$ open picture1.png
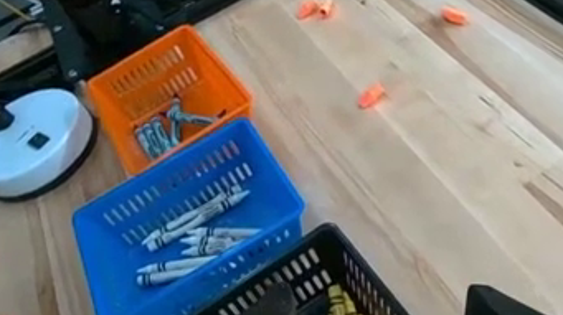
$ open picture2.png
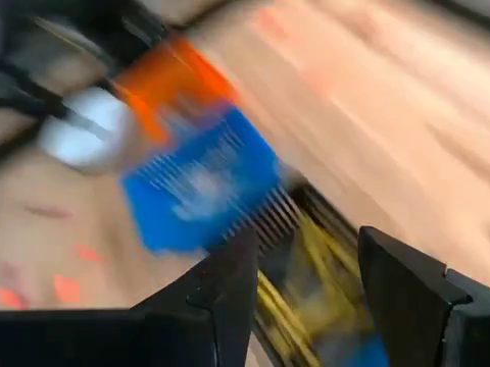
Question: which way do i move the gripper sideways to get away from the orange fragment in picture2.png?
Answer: right

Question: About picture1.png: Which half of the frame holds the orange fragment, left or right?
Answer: right

